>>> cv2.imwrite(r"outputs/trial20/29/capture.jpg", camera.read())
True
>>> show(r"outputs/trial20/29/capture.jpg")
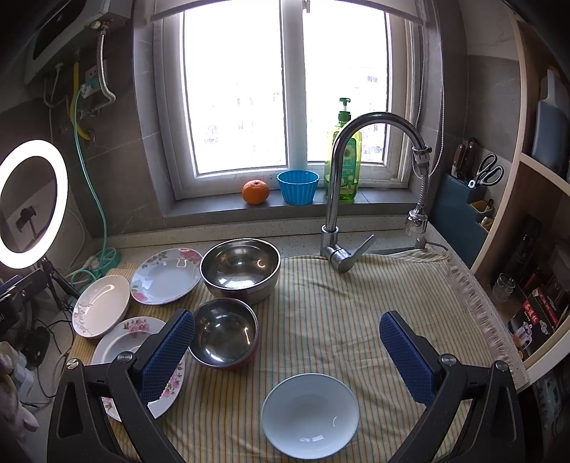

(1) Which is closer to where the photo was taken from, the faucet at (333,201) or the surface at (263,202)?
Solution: It's the faucet at (333,201).
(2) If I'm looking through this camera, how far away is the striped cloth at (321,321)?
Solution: I'd estimate 14.2 inches.
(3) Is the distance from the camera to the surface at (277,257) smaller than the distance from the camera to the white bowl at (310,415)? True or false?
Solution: false
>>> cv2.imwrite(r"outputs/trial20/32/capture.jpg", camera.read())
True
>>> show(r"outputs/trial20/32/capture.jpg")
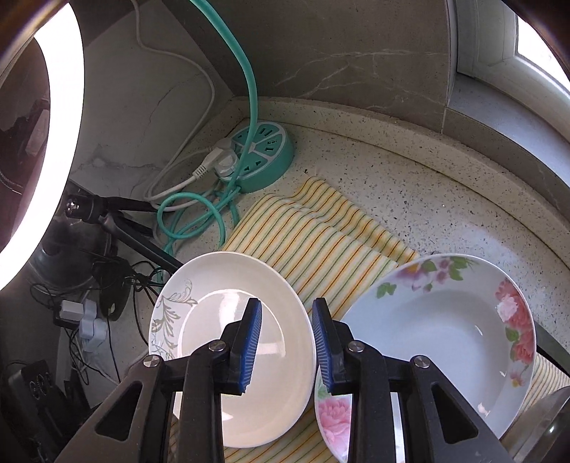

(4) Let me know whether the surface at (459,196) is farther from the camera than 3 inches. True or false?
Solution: true
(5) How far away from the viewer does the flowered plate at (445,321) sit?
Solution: 5.2 inches, roughly.
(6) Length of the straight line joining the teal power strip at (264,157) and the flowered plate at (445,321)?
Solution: Somewhere around 10.5 inches.
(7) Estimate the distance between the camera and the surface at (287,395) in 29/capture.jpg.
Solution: Depth: 8.6 inches.
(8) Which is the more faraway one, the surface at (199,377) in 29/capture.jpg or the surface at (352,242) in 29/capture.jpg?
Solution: The more distant is the surface at (352,242) in 29/capture.jpg.
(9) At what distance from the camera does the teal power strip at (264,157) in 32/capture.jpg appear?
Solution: 10.5 inches.
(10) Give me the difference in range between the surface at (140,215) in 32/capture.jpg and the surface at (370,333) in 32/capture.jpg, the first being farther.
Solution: Estimated 7.1 inches.
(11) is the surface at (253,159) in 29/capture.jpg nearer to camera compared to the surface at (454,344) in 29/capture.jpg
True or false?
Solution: false
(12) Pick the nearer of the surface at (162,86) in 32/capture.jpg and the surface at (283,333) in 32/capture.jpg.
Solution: Closer: the surface at (283,333) in 32/capture.jpg
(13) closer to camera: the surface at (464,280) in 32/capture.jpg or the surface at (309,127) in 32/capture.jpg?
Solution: Pretty sure it's the surface at (464,280) in 32/capture.jpg.
